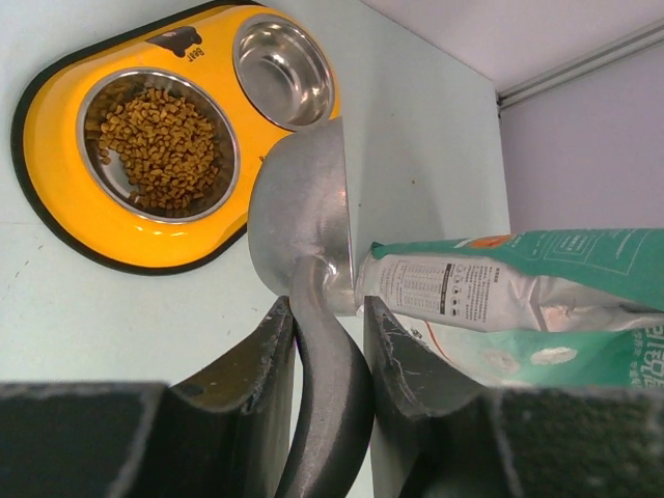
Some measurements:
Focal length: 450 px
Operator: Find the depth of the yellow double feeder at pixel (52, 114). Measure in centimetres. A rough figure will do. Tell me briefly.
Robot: 35 centimetres from the camera.
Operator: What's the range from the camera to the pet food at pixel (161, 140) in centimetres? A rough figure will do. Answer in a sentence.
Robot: It's 41 centimetres away.
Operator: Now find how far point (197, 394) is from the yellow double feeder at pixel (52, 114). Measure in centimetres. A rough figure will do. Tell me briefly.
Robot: Estimated: 37 centimetres.
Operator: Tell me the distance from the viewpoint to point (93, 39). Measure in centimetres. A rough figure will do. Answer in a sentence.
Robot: The camera is 41 centimetres from point (93, 39).
